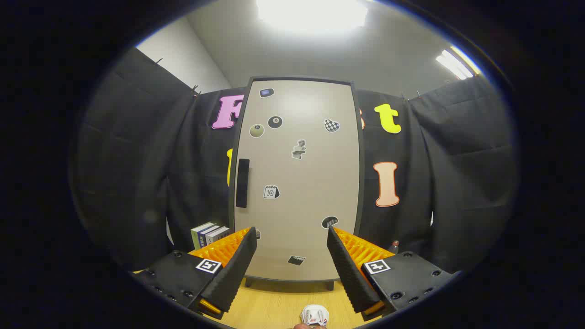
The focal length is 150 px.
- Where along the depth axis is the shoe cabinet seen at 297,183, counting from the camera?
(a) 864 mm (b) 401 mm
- (b)
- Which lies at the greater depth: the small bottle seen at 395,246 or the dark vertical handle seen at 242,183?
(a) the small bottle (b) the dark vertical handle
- (a)
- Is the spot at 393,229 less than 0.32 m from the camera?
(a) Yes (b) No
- (b)
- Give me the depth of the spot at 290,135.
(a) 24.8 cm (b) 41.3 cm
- (b)
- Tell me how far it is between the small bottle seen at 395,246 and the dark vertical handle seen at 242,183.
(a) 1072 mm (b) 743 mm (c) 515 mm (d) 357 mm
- (b)
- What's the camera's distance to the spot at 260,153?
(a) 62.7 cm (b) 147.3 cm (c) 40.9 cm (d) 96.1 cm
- (c)
